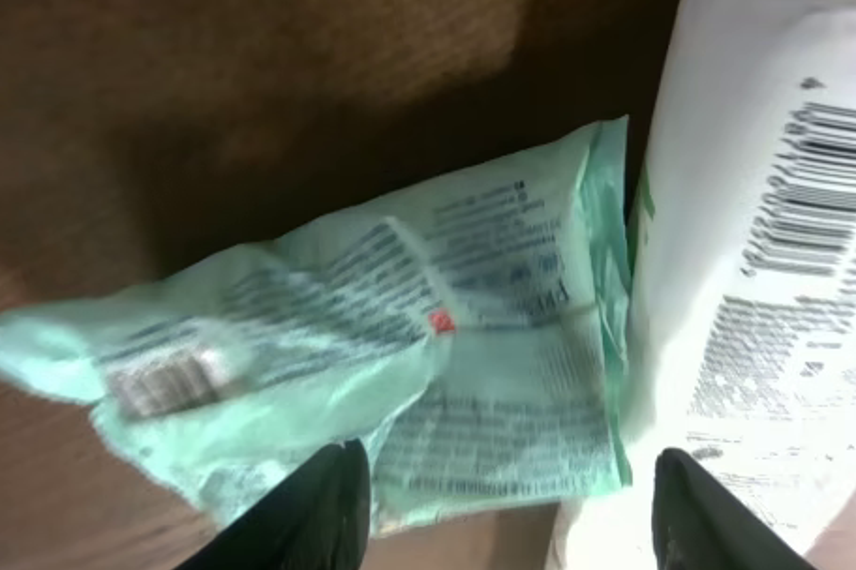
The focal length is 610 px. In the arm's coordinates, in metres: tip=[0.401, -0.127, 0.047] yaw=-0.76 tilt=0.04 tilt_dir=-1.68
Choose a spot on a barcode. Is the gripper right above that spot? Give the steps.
Barcode: at (834, 158)
Spot straight below the gripper: (490, 384)
Offset right in the picture ≈ 0.045 m
Offset up in the picture ≈ 0.051 m
Picture right, in the arm's axes = (cos(yaw), sin(yaw)) = (cos(-0.76), sin(-0.76)) = (0.725, -0.689)
Picture up, in the arm's axes = (-sin(yaw), cos(yaw)) = (0.689, 0.725)
Move = offset right × picture right + offset up × picture up = 0.045 × (0.725, -0.689) + 0.051 × (0.689, 0.725) = (0.068, 0.006) m
New position = tip + move = (0.401, -0.127) + (0.068, 0.006) = (0.469, -0.121) m
Length of the move = √(0.068² + 0.006²) = 0.068 m
Lined up (within 0.02 m)? 0.068 ≥ 0.02, so no
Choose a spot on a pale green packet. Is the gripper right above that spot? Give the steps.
Pale green packet: at (410, 329)
Spot straight below the gripper: (490, 384)
Offset right in the picture ≈ -0.015 m
Offset up in the picture ≈ 0.010 m
Picture right, in the arm's axes = (cos(yaw), sin(yaw)) = (cos(-0.76), sin(-0.76)) = (0.725, -0.689)
Picture up, in the arm's axes = (-sin(yaw), cos(yaw)) = (0.689, 0.725)
Move = offset right × picture right + offset up × picture up = -0.015 × (0.725, -0.689) + 0.010 × (0.689, 0.725) = (-0.004, 0.018) m
New position = tip + move = (0.401, -0.127) + (-0.004, 0.018) = (0.397, -0.109) m
Length of the move = √((-0.004)² + 0.018²) = 0.018 m
Lined up (within 0.02 m)? 0.018 < 0.02, so yes
